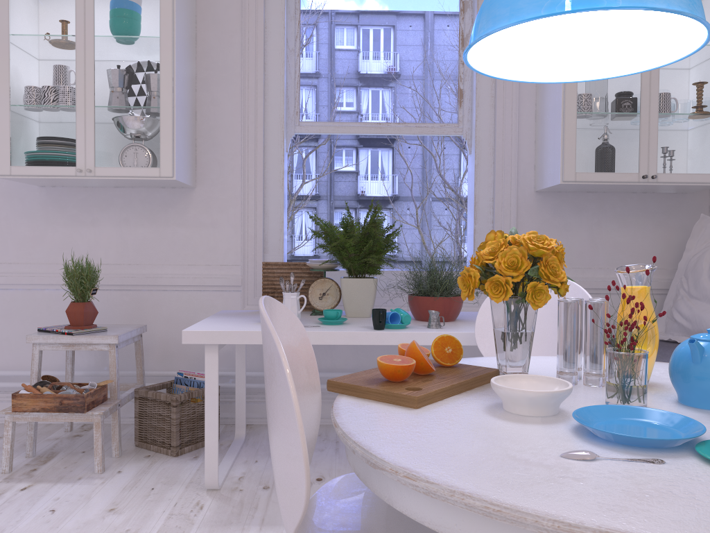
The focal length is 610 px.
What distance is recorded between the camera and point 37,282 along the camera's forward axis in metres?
3.22

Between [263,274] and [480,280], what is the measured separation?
1726 mm

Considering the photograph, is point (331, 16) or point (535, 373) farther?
point (331, 16)

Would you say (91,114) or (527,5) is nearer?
(527,5)

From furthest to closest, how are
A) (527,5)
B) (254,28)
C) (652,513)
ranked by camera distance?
(254,28) → (527,5) → (652,513)

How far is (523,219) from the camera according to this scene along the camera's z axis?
328 centimetres

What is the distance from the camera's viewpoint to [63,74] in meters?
2.82

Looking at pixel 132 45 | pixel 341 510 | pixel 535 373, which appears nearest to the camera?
pixel 341 510

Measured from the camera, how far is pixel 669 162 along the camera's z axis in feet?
9.47

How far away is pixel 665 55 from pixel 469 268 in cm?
81

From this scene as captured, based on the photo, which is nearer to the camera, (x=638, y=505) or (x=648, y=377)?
(x=638, y=505)

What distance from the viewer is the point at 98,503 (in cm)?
221

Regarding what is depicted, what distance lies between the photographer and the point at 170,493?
7.56 ft

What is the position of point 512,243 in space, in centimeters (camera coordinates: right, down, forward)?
(36, -5, 138)

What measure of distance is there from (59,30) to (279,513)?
7.63 feet

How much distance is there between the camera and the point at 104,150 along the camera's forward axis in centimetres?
283

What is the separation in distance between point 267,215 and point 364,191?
3.39 meters

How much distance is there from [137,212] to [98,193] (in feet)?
0.73

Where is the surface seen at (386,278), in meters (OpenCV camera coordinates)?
(0.17, 0.07, 3.31)

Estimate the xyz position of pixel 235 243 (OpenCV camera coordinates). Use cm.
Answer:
(-63, -12, 325)

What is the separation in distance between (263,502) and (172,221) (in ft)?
5.30

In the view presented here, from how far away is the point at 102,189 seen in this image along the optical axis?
3234mm

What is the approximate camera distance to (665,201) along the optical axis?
329 cm
